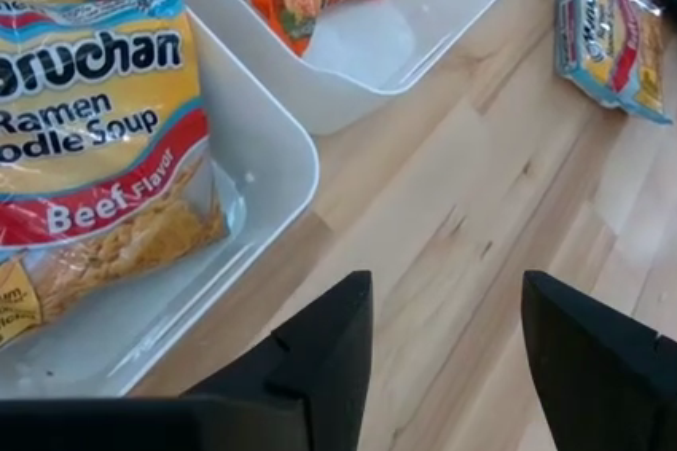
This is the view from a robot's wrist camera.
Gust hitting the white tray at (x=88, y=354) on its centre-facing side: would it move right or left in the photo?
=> left
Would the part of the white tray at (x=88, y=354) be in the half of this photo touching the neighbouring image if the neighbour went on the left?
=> yes
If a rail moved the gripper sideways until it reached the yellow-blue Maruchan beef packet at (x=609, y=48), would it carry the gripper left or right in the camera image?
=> right
